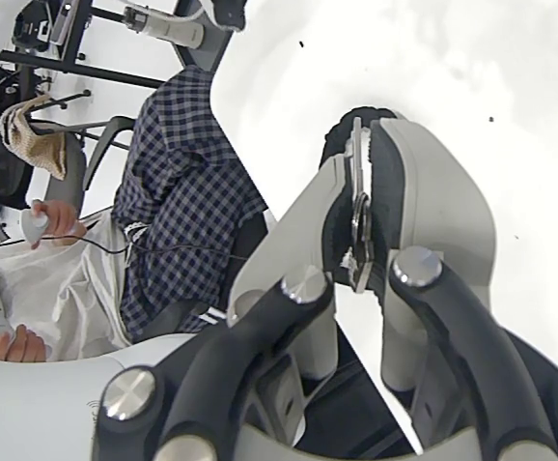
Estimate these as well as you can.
Operator: From this vantage point, how far off is point column 192, row 80?
(A) 89 centimetres
(B) 126 centimetres
Robot: A
Operator: Let me know the depth of point column 73, row 143.
(A) 92 centimetres
(B) 140 centimetres
(C) 213 centimetres
(D) 60 centimetres
Robot: C
Operator: Estimate the distance from the camera to the key at column 358, row 228.
(A) 12 centimetres
(B) 22 centimetres
Robot: A
Operator: Measured from the camera, is point column 347, row 370 farther than point column 31, row 383?
(A) Yes
(B) No
Robot: A
Operator: From where the camera sits, does point column 344, row 394 lie nearer than point column 457, row 206?
(A) Yes
(B) No
Robot: B
Operator: From the camera, how far is point column 201, row 353?
(A) 5 centimetres
(B) 8 centimetres
(C) 2 centimetres
(D) 3 centimetres
Robot: B
